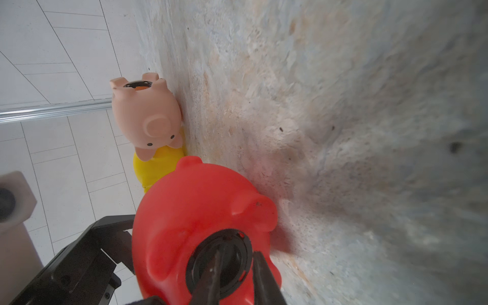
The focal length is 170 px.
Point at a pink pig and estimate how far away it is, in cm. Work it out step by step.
Location: (145, 104)
Edge pixels: (134, 81), (161, 146)
Apparent size = sqrt((161 - 134)**2 + (146 - 81)**2) = 70 px
Real size ~ 11.3 cm
Distance from the camera = focal length * real size / apparent size = 170 * 11.3 / 70 = 27.4 cm
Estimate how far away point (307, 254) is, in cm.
11.9
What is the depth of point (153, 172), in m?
0.326
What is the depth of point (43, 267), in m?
0.133
